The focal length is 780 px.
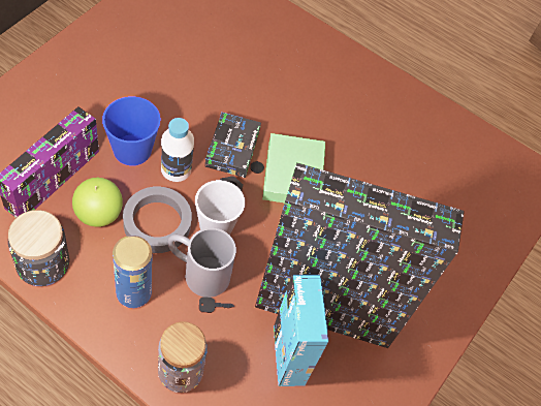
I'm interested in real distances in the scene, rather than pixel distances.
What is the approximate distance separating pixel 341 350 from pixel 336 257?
8.80 inches

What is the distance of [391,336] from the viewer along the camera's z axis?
112.5cm

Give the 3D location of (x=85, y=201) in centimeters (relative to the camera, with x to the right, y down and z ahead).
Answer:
(-27.7, -0.1, 114.7)

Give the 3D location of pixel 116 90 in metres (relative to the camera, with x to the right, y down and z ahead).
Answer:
(-0.270, -0.197, 1.342)

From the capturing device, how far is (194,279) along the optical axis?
112.9cm

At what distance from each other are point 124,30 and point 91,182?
0.384m

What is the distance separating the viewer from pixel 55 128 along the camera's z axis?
1.173 meters

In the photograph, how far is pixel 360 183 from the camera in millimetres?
931

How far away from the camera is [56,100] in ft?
4.310

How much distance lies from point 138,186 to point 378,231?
1.577ft

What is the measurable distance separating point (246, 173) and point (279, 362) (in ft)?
1.061

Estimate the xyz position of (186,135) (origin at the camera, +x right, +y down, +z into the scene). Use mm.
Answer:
(-129, -103, 1185)

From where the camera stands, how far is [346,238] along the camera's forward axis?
939mm

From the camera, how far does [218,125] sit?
51.17 inches

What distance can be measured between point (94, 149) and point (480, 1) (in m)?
1.946

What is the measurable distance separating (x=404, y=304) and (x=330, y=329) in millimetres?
158

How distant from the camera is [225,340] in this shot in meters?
1.134

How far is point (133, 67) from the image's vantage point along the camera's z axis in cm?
137.3
